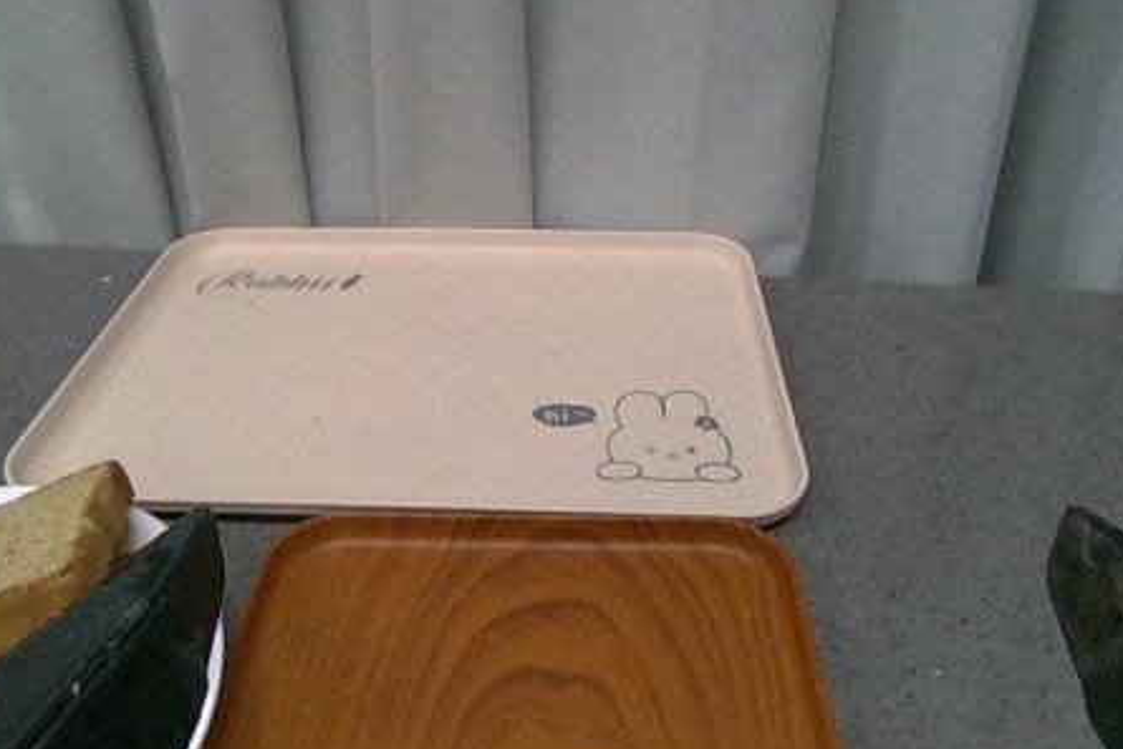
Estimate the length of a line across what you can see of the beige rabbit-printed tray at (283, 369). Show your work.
Real size ~ 37.9 cm
Opposite edges: (75, 366), (779, 377)
Apparent size = sqrt((779 - 75)**2 + (377 - 366)**2) = 704 px
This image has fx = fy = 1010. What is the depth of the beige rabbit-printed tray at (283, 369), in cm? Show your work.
Distance = focal length * real size / apparent size = 1010 * 37.9 / 704 = 54.4 cm
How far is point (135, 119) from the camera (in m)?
0.638
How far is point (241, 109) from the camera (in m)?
0.616
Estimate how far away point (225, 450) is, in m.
0.497
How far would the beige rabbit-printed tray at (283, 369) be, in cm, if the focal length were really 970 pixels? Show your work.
Distance = focal length * real size / apparent size = 970 * 37.9 / 704 = 52.2 cm
